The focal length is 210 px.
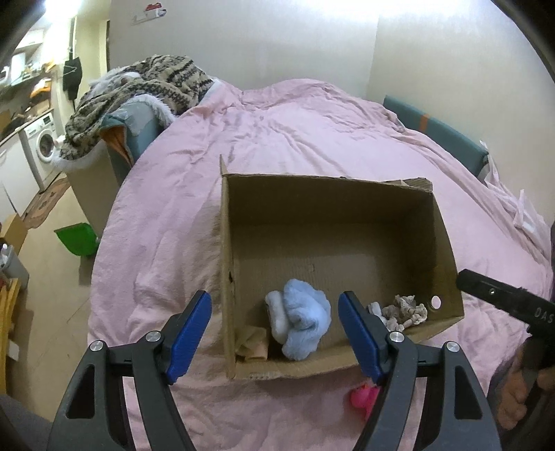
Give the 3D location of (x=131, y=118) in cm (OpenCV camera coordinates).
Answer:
(-30.4, -25.0, 32.8)

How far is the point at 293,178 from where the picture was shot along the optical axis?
208 millimetres

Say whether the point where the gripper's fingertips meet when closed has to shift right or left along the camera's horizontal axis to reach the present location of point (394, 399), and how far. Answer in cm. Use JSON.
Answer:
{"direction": "right", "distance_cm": 3.6}

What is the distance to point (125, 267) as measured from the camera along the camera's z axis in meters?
0.257

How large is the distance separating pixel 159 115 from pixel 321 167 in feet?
1.603

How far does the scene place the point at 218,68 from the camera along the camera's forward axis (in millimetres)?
1144

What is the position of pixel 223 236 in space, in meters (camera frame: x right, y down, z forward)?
(-0.042, 0.000, 0.173)

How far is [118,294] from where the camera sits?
0.238 meters

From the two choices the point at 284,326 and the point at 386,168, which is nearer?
the point at 284,326

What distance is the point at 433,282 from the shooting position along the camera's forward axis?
9.51 inches

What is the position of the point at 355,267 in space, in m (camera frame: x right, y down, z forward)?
(0.116, 0.045, 0.290)

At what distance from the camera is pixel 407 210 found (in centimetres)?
28.0

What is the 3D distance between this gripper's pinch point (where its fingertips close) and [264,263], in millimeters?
145

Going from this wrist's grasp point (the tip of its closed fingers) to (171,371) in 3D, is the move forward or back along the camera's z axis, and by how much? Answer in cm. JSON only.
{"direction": "back", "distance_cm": 7.1}

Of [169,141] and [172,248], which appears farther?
[169,141]

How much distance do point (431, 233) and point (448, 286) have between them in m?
0.079

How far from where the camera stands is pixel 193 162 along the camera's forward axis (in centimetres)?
47.0

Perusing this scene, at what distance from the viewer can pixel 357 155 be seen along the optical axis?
670 millimetres

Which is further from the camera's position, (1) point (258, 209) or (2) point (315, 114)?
(2) point (315, 114)

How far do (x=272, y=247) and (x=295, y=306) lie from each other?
3.99 inches

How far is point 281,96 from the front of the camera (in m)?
1.161

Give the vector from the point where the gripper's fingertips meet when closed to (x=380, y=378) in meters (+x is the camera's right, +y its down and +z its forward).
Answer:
(0.038, 0.016, -0.074)

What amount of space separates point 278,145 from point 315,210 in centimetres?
48.3

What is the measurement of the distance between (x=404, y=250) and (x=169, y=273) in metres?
0.367

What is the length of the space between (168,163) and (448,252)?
20.76 inches

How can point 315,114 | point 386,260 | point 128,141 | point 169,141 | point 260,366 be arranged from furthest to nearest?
point 315,114 > point 169,141 > point 128,141 > point 386,260 > point 260,366

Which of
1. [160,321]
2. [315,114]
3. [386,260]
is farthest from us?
[315,114]
